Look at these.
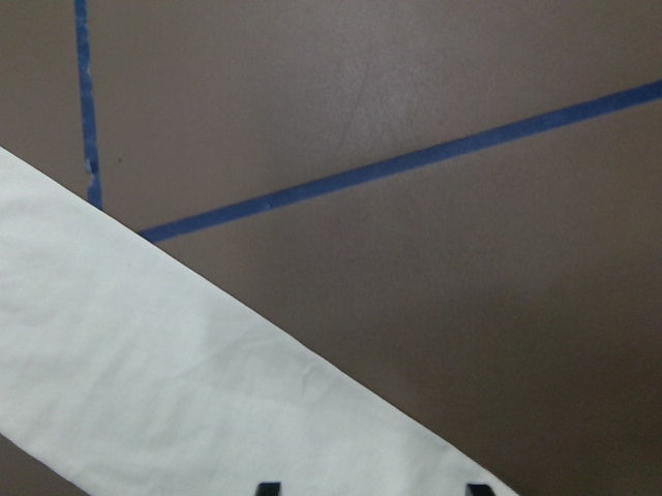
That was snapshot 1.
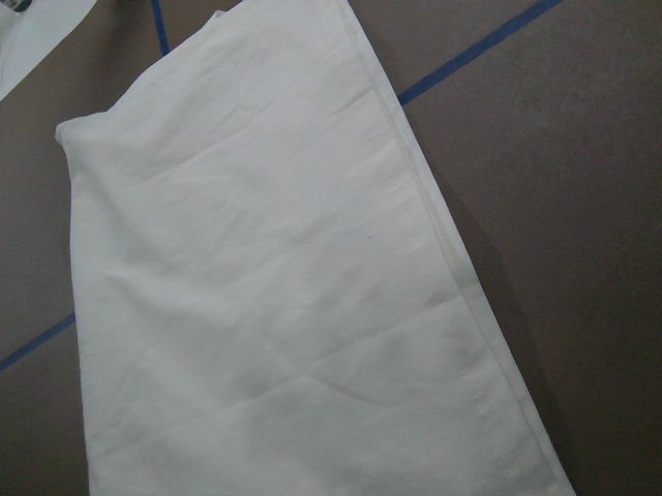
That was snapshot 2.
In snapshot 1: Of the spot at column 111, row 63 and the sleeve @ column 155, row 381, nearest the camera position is the sleeve @ column 155, row 381.
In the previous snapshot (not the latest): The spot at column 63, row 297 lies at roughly 12 inches from the camera.
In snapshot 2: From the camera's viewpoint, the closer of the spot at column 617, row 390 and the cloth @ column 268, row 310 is the spot at column 617, row 390.
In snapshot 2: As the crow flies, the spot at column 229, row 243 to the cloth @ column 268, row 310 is 3 inches.
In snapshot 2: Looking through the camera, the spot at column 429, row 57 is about 13 inches away.
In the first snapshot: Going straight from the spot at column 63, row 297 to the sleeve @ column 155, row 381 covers 3 inches.
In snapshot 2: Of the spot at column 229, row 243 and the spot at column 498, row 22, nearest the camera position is the spot at column 498, row 22.
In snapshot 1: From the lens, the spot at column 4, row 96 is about 14 inches away.
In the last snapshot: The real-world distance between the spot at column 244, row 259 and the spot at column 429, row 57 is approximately 8 inches.
